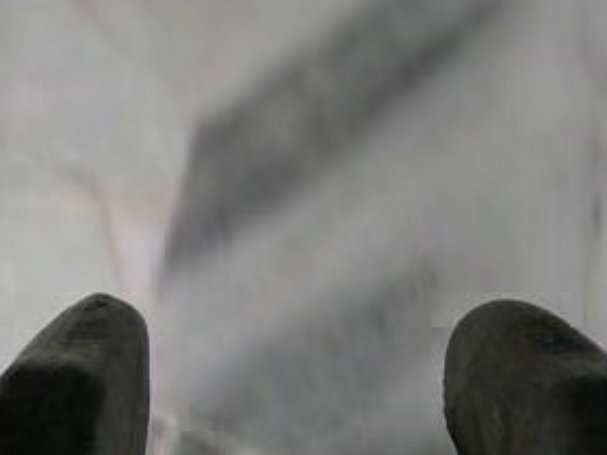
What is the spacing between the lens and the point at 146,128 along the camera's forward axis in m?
0.680

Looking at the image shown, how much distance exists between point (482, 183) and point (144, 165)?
26.6cm

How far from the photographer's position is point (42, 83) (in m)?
0.676

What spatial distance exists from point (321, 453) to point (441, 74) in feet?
1.028

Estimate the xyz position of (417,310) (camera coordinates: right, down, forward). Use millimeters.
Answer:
(86, 65, 681)

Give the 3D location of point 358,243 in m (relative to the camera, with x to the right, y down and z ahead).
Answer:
(0.042, 0.014, 0.684)

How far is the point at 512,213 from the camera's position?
707 mm

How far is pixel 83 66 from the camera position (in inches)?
26.90

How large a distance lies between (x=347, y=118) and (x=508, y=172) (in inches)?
5.27

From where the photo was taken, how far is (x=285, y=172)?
68.7cm

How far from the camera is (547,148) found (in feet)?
2.363

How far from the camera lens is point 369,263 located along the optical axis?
68.3 centimetres

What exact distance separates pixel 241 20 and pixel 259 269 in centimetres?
20.1

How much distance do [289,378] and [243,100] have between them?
0.719ft

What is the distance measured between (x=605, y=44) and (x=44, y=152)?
461 mm

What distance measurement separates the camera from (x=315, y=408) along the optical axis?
65.6cm

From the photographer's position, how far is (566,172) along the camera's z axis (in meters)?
0.719

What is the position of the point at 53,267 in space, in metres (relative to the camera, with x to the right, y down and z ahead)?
(-0.190, 0.031, 0.650)
